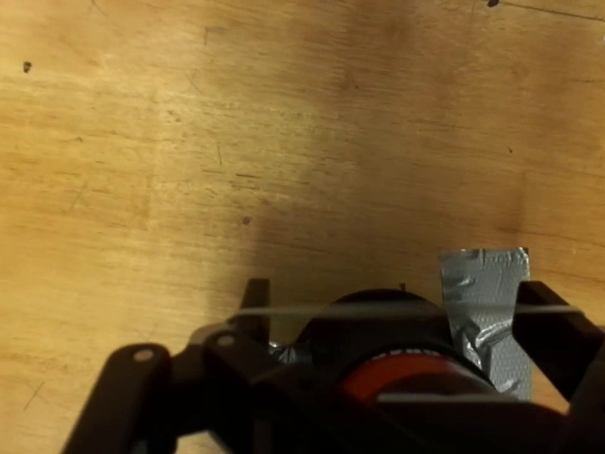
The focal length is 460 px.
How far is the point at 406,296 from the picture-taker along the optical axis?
0.829 feet

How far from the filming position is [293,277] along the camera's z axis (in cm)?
25.4

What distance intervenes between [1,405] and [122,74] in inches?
7.58

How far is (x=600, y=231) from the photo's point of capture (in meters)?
0.256

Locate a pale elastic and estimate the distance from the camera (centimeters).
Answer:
(379, 308), 24.2 centimeters

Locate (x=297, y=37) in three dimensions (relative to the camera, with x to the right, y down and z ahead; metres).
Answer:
(-0.003, -0.103, 0.253)

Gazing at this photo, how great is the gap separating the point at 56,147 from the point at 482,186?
233 millimetres

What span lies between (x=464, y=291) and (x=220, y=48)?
0.188m

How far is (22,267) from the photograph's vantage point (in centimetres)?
25.3

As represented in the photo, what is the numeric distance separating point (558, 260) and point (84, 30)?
28.8cm

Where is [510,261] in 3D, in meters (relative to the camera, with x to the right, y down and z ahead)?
(0.115, 0.019, 0.256)

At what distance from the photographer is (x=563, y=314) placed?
0.426 feet

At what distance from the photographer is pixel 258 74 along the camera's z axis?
25.3 centimetres

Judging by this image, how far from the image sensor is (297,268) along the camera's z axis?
0.834 feet

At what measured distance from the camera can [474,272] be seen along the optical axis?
255mm
